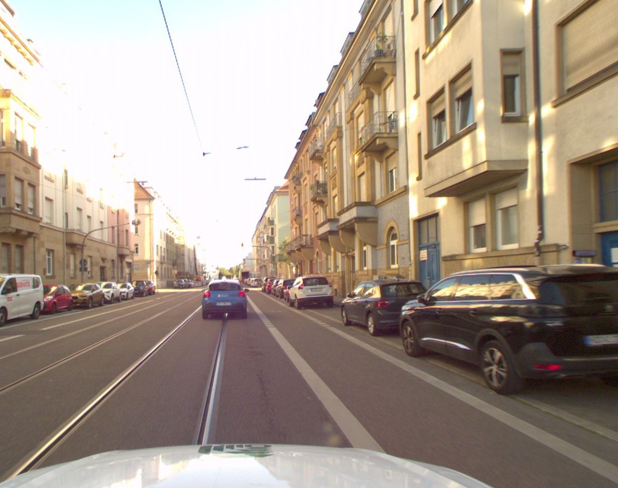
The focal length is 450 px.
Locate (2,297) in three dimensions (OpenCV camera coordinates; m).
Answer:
(-11.34, 1.91, 14.74)

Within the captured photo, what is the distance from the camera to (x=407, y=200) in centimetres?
2007

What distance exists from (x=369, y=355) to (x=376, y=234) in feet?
49.8

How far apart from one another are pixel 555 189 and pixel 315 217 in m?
29.8

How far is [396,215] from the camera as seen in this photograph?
69.8 feet

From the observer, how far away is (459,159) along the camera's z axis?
13493mm

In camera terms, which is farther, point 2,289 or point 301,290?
point 301,290

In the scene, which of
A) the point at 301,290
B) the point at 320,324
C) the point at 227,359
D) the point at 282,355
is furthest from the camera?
the point at 301,290

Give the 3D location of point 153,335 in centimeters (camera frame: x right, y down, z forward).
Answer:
(-423, 245, 1141)

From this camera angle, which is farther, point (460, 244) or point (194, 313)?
point (194, 313)

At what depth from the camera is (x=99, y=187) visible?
40220 mm

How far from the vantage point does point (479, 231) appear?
608 inches

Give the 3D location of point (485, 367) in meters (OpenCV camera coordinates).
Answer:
(2.36, 1.71, 6.63)

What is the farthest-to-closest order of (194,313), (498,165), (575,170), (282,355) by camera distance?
(194,313) > (498,165) > (575,170) > (282,355)

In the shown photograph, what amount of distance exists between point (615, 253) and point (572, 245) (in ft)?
2.43

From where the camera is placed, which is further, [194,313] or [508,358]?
[194,313]

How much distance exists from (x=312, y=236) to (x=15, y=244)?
81.3 feet

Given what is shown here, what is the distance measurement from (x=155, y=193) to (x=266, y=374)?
74.4 metres

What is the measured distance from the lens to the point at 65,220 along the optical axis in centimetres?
3112

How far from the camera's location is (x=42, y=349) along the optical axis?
9.23m

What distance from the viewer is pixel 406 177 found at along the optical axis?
65.5 feet

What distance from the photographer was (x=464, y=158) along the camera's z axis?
13264 mm

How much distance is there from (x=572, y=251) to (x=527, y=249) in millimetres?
1331
